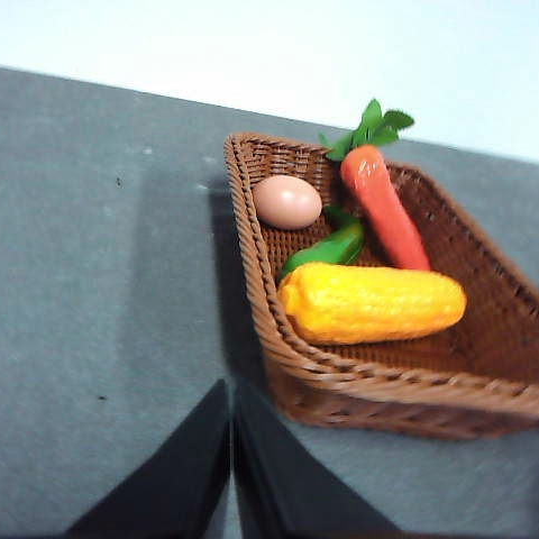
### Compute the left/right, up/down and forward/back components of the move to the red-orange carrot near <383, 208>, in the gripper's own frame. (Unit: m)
right by 0.123, down by 0.028, forward by 0.306

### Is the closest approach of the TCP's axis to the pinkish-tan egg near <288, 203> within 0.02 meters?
nope

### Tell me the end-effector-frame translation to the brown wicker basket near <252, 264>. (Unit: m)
right by 0.010, down by 0.023, forward by 0.154

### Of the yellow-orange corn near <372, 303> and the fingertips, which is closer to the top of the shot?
the yellow-orange corn near <372, 303>

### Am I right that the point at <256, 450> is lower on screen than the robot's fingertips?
yep

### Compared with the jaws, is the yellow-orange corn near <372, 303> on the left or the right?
right

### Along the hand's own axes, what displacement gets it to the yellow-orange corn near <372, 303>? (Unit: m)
right by 0.080, down by 0.050, forward by 0.163

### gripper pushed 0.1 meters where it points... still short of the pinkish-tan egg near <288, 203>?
yep

